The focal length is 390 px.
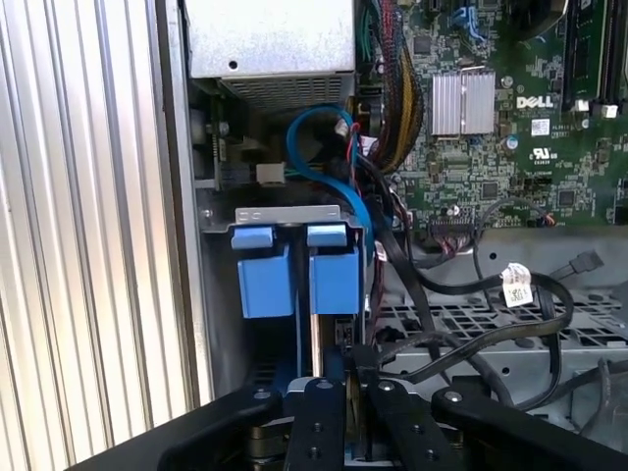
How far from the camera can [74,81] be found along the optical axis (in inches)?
12.18

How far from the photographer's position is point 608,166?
28.5 cm

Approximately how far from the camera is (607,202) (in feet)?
0.95

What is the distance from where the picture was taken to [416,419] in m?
0.09

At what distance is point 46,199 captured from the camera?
325 millimetres

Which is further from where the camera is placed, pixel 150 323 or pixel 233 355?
pixel 150 323

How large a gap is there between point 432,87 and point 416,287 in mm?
154

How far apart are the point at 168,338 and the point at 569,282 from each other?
342 millimetres

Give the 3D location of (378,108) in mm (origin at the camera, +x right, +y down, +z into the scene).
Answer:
(43, -90, 264)

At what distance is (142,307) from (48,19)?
24.3 centimetres

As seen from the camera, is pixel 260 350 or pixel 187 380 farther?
pixel 187 380

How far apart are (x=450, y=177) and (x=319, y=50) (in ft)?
0.59

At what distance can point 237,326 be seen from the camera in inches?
8.79

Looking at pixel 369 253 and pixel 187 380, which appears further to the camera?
pixel 187 380

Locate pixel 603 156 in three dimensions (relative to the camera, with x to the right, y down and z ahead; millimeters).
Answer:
(212, -61, 281)

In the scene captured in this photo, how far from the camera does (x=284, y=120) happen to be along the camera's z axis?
9.52 inches

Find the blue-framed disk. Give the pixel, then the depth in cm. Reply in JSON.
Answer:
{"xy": [334, 280], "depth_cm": 16.6}

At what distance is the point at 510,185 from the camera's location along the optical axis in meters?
0.29
